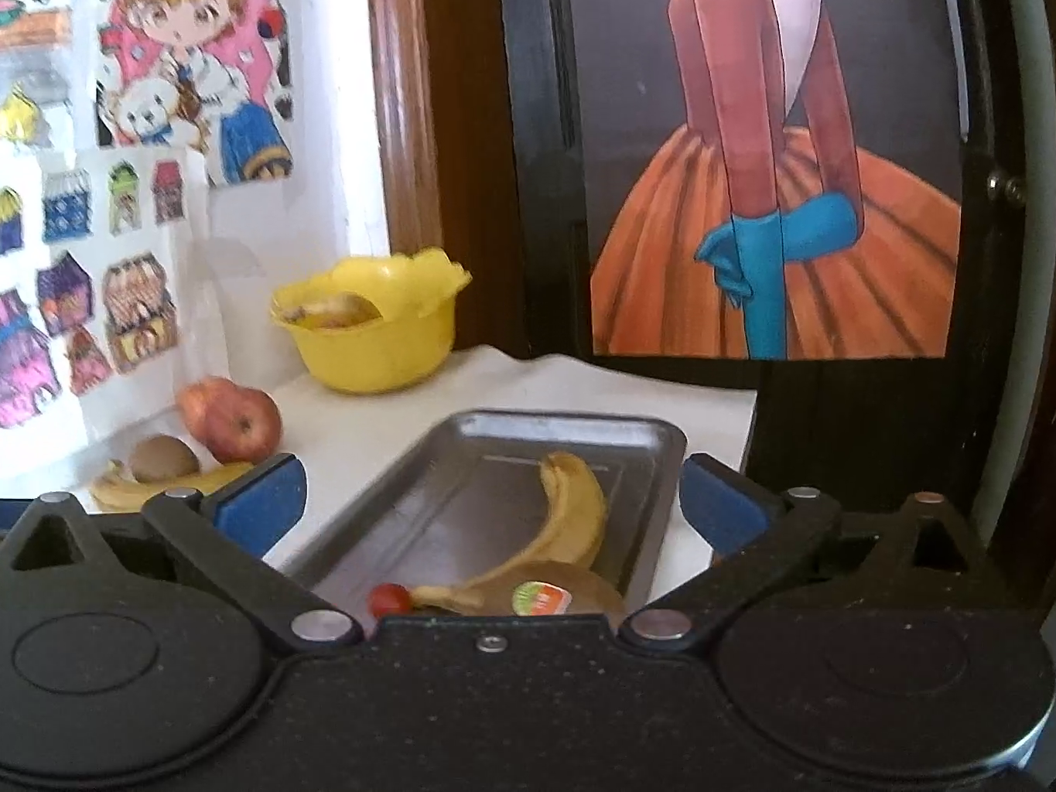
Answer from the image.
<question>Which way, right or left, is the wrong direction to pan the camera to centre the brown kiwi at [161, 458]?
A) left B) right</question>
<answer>B)</answer>
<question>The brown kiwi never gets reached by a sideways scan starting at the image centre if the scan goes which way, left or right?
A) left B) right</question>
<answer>B)</answer>
